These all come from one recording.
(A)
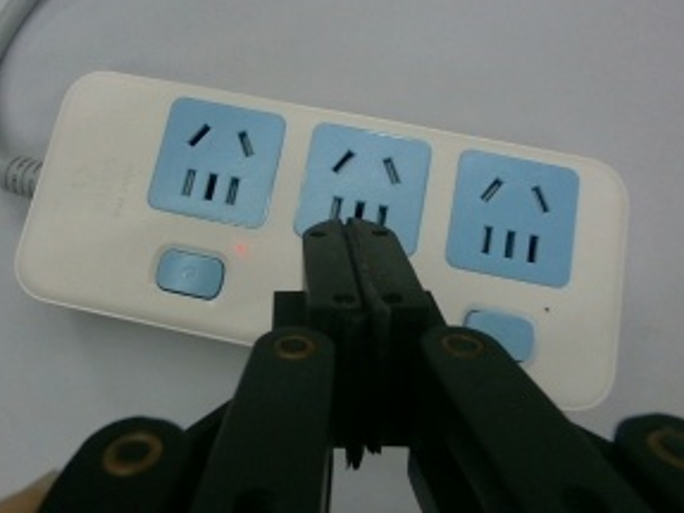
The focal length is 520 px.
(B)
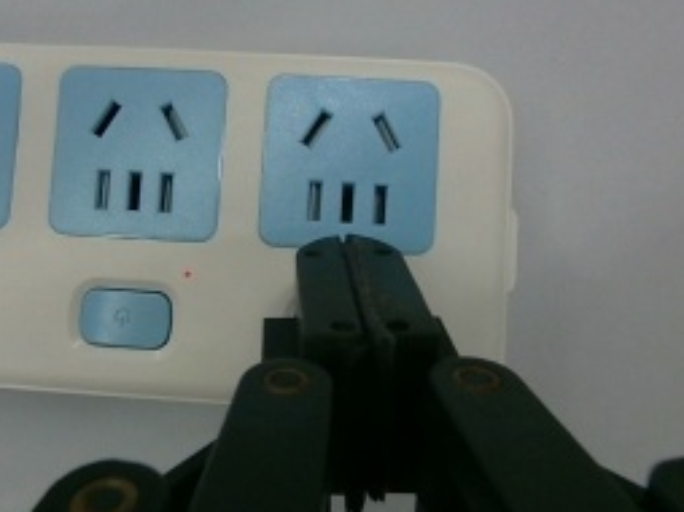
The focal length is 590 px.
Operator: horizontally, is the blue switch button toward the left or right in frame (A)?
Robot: left
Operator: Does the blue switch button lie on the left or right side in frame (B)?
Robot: left
